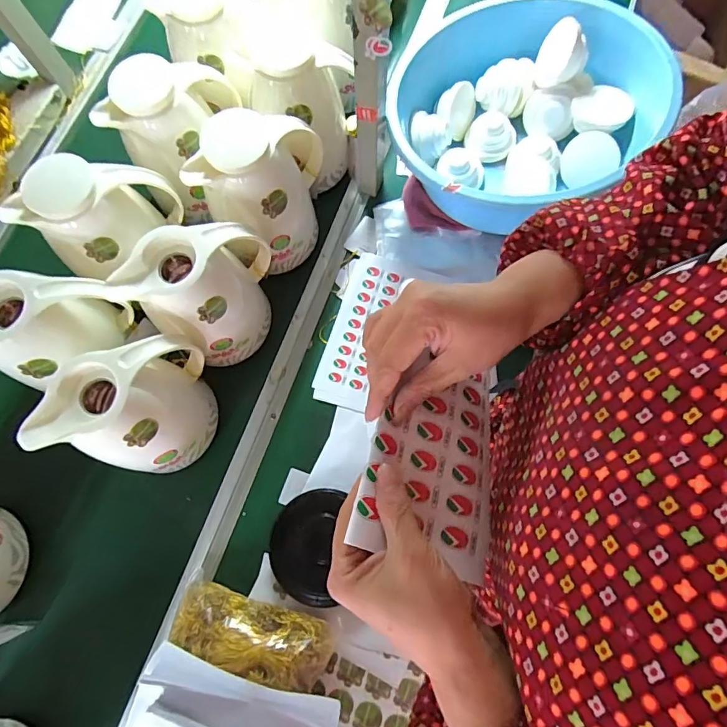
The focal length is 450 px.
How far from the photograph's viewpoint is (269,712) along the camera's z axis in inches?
17.81

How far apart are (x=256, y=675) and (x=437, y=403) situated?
38.9 cm

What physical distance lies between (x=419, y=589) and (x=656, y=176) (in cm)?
32.2

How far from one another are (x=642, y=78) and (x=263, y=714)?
94.6 cm

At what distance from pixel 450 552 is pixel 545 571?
73 millimetres

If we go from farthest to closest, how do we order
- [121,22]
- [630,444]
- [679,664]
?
[121,22] > [630,444] > [679,664]

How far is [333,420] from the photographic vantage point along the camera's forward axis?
2.125 feet

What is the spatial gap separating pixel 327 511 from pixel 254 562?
0.12 meters

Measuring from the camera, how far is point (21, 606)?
1.899 feet

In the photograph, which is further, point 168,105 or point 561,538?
point 168,105

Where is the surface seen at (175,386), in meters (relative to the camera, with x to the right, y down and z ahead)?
(-0.233, 0.029, 0.554)

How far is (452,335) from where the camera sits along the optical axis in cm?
29.3

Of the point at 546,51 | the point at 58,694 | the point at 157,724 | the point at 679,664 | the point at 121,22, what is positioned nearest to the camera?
the point at 679,664

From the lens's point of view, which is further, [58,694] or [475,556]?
[58,694]

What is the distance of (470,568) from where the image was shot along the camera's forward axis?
300 mm

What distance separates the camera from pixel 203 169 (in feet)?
1.79

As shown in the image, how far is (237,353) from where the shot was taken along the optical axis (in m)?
0.64

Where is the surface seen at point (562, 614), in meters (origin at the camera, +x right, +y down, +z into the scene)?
(0.100, 0.126, 0.225)

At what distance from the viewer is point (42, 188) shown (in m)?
0.52

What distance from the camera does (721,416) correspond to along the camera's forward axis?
0.670ft

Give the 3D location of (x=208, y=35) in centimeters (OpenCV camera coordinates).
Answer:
(-21.5, -45.4, 61.8)

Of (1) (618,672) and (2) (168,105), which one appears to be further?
(2) (168,105)

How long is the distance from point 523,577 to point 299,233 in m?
0.56
